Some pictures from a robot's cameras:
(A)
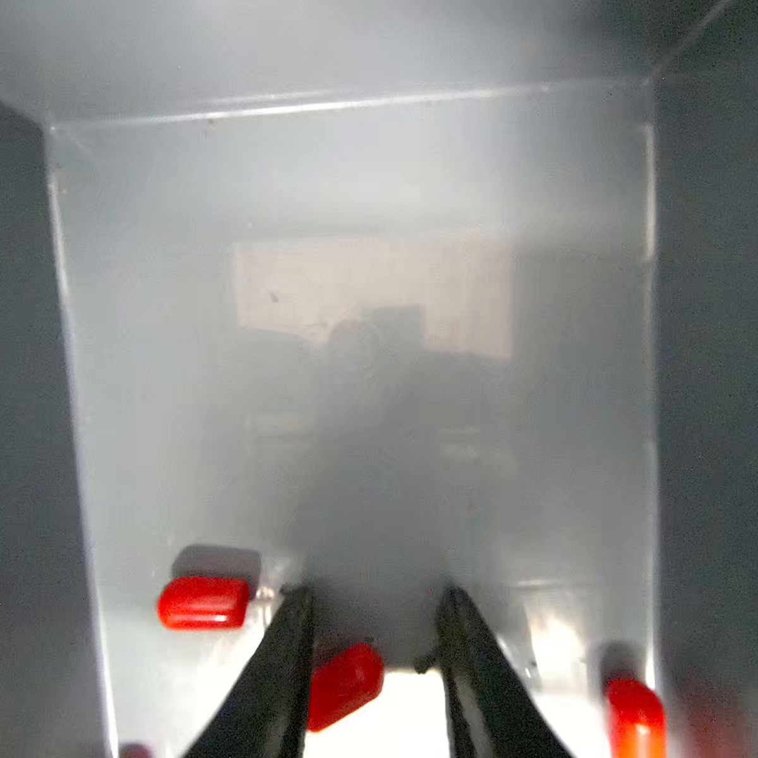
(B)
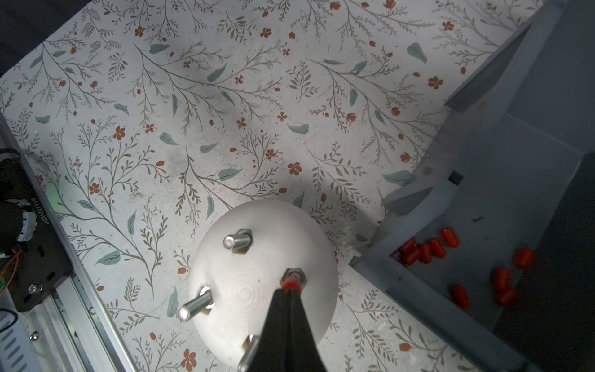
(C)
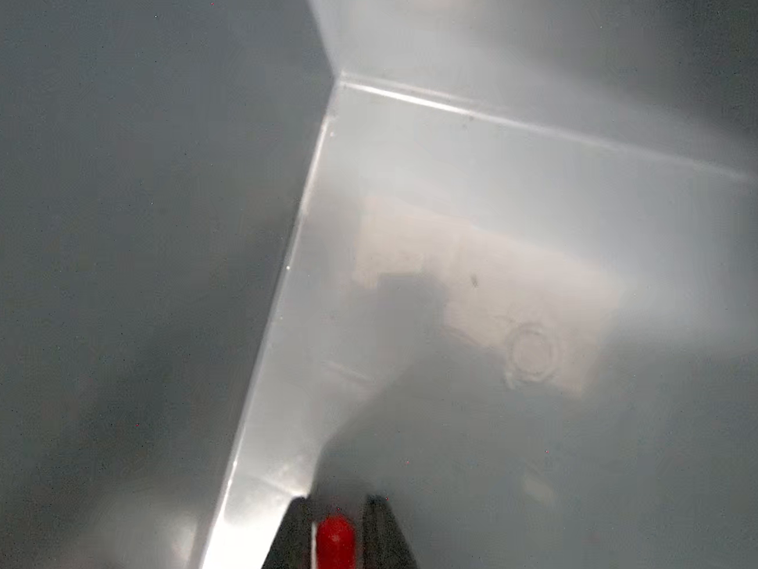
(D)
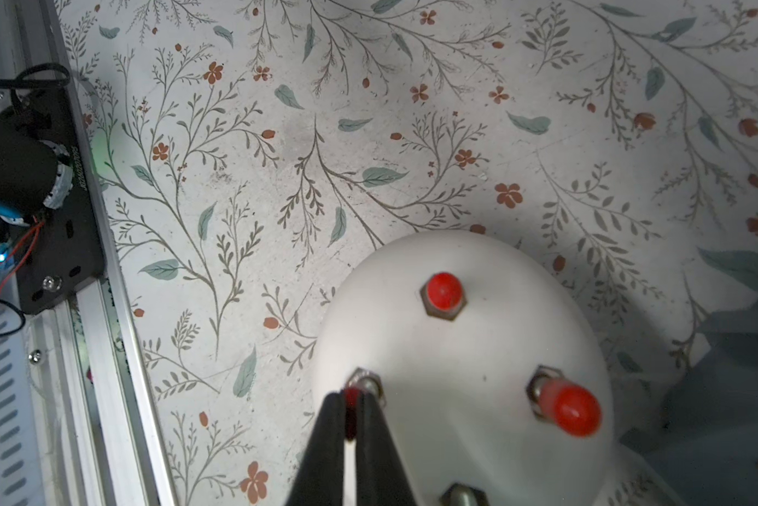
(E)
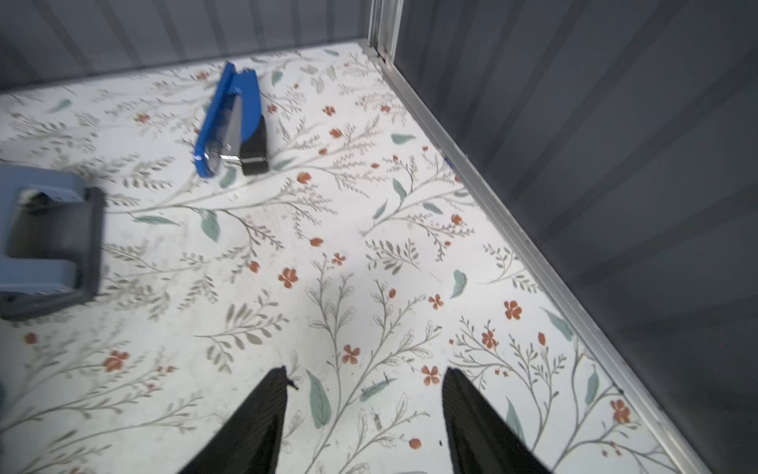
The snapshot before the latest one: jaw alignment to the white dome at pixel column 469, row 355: 3.4 centimetres to the right, then 0.0 centimetres up
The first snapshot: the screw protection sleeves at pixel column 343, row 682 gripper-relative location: 0.9 centimetres to the left, then 0.8 centimetres down, then 0.9 centimetres back
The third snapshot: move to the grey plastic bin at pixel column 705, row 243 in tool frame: 7.8 centimetres to the right, then 6.0 centimetres up, then 1.9 centimetres forward
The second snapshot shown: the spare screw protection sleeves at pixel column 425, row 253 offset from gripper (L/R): 13.7 centimetres to the right
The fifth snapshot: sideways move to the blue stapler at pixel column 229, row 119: 14.7 centimetres to the left
